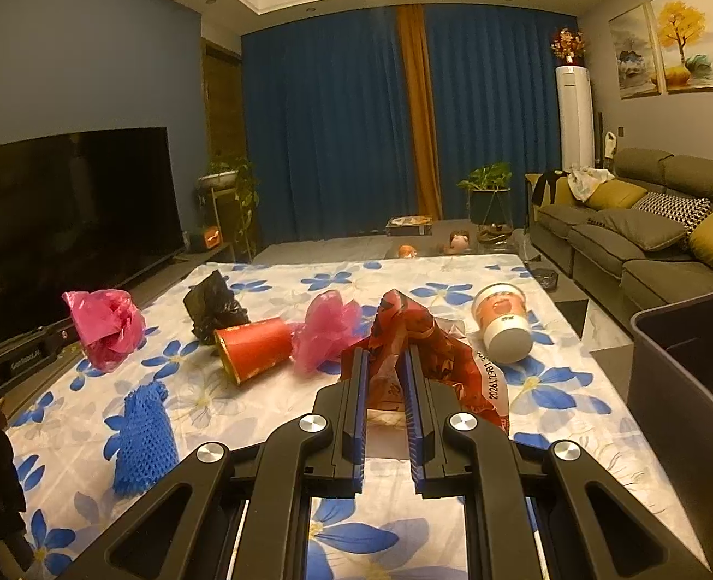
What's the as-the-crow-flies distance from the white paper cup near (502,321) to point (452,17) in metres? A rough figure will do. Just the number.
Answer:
3.6
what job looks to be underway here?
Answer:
clearing trash off the table
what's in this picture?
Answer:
A black two-jaw gripper at a red wrapper on a floral-covered table with cups, crumpled plastic bags and a blue mesh item, in a living room.
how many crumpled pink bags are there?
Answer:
two pink bags
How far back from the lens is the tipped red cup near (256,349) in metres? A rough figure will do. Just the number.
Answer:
0.4
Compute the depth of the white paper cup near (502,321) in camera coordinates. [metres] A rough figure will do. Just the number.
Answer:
0.3
